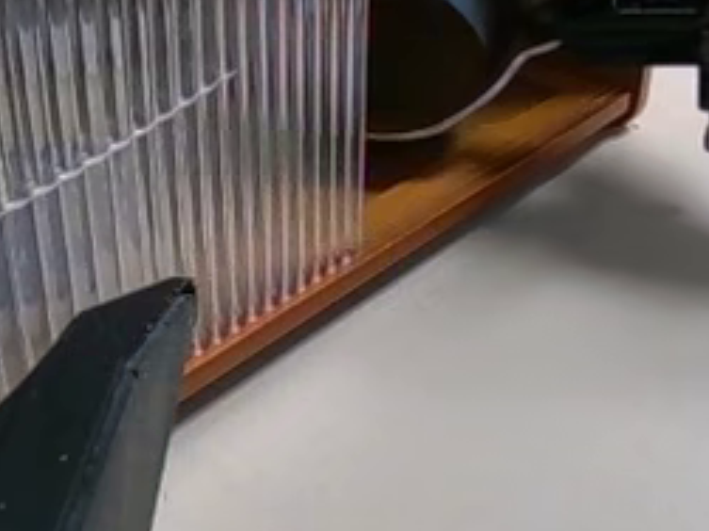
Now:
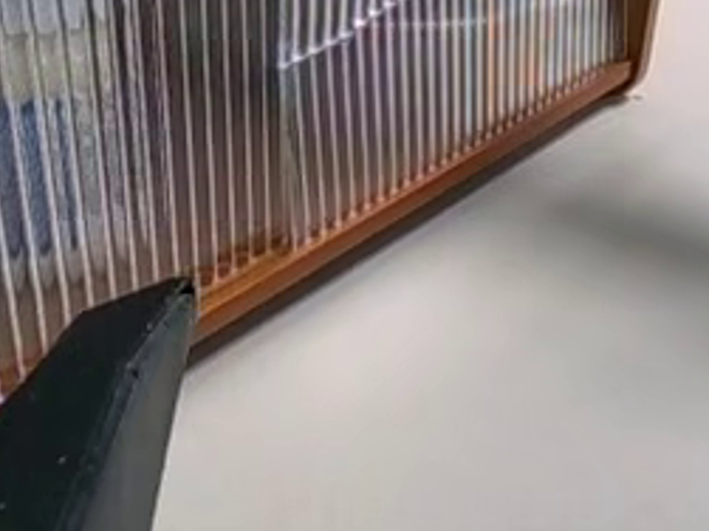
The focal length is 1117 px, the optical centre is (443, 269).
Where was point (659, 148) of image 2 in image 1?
[662, 172]
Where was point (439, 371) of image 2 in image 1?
[450, 405]
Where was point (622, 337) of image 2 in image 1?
[630, 367]
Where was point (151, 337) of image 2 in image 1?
on the gripper
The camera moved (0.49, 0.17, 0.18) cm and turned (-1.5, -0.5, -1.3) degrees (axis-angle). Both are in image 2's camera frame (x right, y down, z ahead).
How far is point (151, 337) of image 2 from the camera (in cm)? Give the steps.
In image 1: it moves with the camera, so can't triangulate
Estimated depth ~ 9.2 cm
